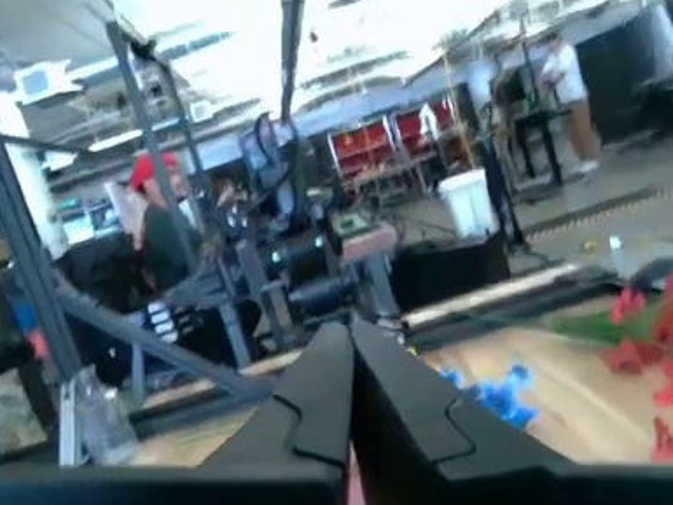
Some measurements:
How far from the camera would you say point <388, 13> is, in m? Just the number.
4.875
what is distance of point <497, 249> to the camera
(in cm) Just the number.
289.2
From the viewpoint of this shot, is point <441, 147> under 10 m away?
Yes
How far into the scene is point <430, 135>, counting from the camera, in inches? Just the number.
198.2
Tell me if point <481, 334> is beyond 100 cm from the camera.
No
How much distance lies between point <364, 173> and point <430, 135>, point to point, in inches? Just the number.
26.2
